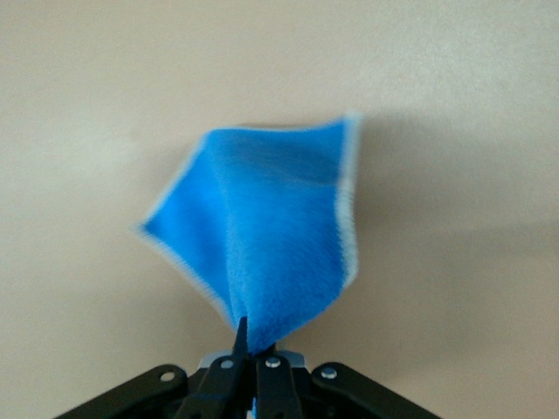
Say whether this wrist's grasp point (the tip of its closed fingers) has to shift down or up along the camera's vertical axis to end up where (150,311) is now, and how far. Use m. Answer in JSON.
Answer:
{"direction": "down", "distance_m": 0.043}

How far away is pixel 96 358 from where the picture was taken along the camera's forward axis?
0.383 meters

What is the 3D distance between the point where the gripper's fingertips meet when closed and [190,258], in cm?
12.3

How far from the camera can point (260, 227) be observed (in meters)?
0.144

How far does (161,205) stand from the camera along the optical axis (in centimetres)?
29.2

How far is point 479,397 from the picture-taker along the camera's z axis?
28.2 centimetres

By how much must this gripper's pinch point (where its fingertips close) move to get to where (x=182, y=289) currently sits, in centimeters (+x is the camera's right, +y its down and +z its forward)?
(-8.5, 1.6, 16.3)

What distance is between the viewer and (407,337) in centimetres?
28.3

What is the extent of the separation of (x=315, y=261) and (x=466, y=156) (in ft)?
0.542

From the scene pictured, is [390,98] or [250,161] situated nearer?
[250,161]

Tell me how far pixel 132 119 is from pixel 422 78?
9.22 inches

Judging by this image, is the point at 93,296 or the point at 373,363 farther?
the point at 93,296

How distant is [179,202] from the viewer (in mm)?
280

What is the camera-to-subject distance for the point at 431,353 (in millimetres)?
282

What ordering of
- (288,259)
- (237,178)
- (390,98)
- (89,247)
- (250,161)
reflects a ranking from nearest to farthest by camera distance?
1. (288,259)
2. (237,178)
3. (250,161)
4. (390,98)
5. (89,247)

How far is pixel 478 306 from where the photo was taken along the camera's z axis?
0.861 ft

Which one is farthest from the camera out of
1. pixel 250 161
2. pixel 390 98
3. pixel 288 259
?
pixel 390 98

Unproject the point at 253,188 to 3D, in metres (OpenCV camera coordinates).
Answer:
(-0.013, -0.011, 0.163)

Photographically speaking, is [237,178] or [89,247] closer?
[237,178]

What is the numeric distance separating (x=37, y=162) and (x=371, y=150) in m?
0.316

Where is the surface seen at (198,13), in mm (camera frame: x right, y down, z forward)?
(-63, -150, 255)

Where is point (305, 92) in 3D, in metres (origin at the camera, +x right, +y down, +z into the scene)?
(0.018, -0.088, 0.251)

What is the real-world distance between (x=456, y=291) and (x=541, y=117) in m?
0.136

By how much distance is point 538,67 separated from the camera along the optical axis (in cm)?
21.3

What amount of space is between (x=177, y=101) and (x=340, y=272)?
21.3 cm

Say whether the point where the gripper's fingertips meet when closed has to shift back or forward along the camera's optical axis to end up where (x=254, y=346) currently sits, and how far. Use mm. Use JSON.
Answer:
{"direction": "back", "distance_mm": 36}

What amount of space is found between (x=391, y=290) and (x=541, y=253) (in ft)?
0.356
